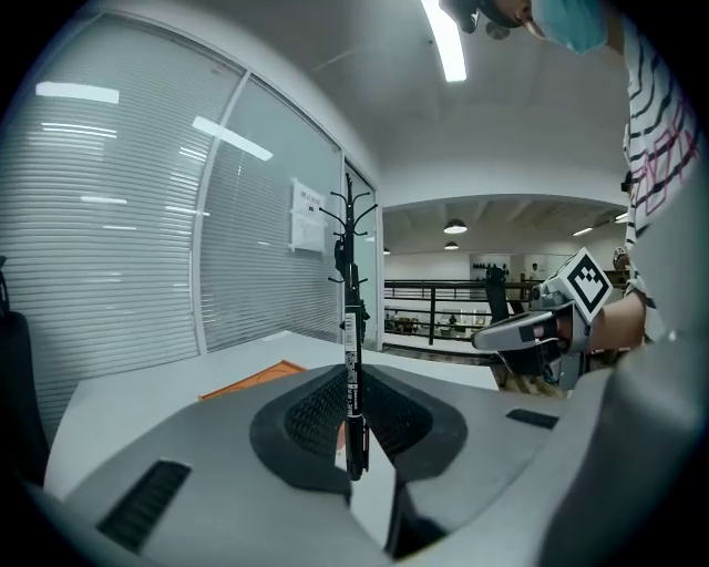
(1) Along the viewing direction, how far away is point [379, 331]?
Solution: The camera is 2350 millimetres from point [379, 331].
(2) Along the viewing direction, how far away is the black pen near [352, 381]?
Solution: The camera is 100 millimetres from the black pen near [352, 381].
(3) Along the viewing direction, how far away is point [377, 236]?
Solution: The camera is 2303 millimetres from point [377, 236].
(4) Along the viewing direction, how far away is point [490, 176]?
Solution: The camera is 1609 millimetres from point [490, 176].
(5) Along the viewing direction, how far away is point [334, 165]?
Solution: The camera is 1362 millimetres from point [334, 165].
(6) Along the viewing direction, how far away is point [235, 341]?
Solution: The camera is 693 millimetres from point [235, 341].
